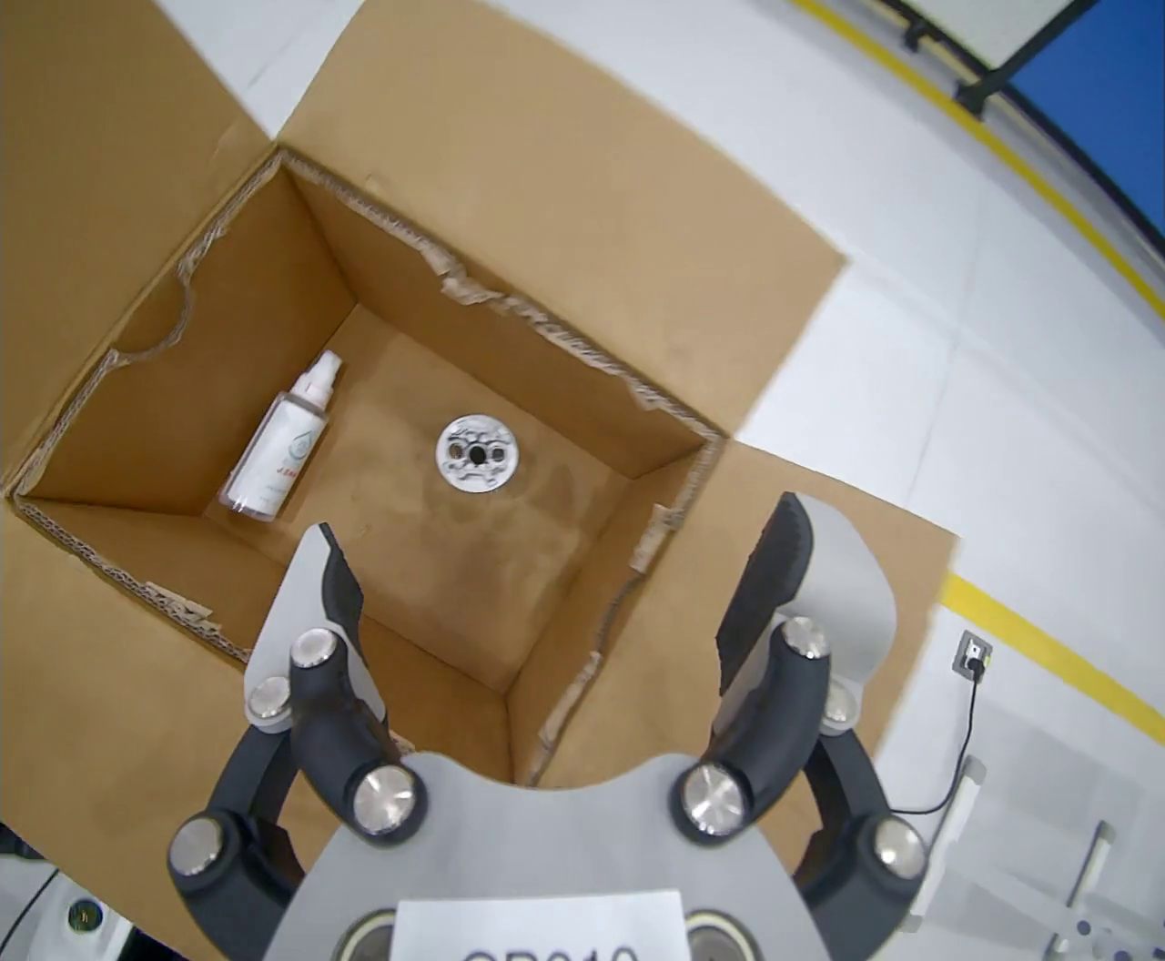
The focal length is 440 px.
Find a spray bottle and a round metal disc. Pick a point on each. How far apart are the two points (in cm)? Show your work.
Spray bottle: at (278, 441), depth: about 32.0 cm
Round metal disc: at (478, 453), depth: about 33.3 cm
Difference across the image: about 14.6 cm
Depth difference = 33.3 - 32.0 = 1.3 cm
Straight-line distance = sqrt(difference across the image^2 + depth difference^2) = sqrt(14.6^2 + 1.3^2) = 14.7 cm
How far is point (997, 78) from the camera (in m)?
1.31
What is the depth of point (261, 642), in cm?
8.7
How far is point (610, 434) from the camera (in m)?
0.32
